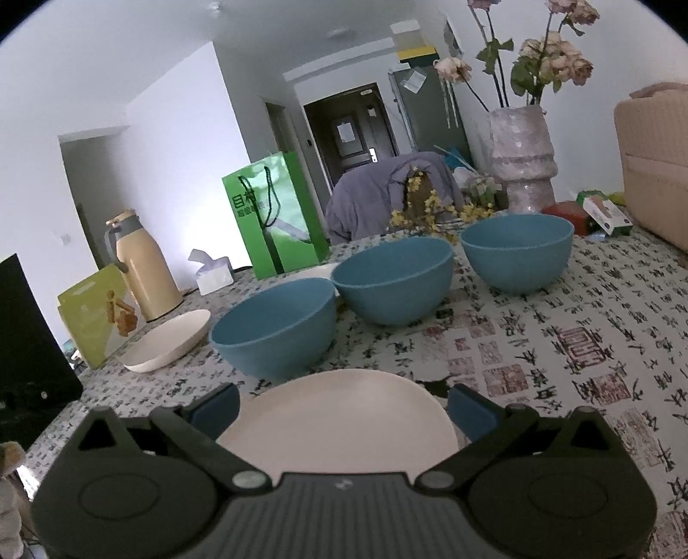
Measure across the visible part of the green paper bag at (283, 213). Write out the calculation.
True size ≈ 19.2 cm
Edges: (239, 229), (313, 203)
Size in the image = √((313 − 239)² + (229 − 203)²) = 78 px
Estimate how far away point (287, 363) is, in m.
0.313
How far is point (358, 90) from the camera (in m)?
4.138
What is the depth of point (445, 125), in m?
2.684
